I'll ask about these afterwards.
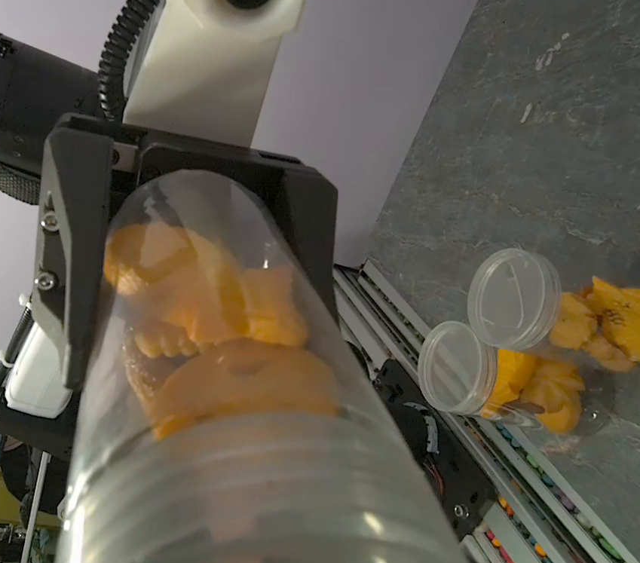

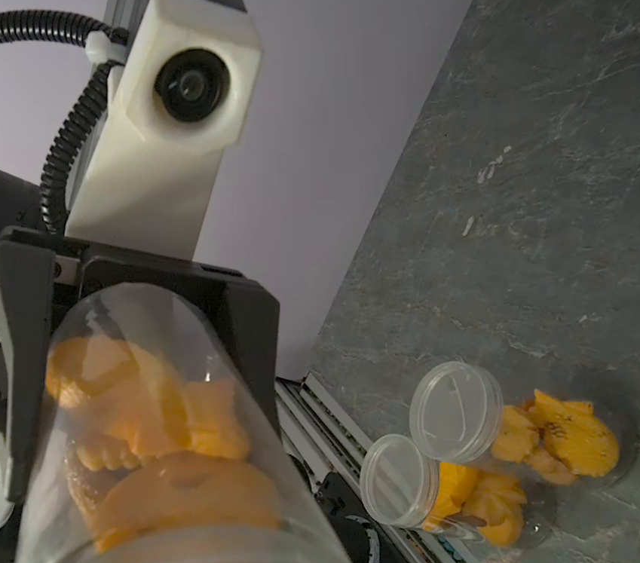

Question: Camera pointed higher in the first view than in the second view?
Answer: no

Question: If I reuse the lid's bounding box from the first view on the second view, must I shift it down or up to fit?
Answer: down

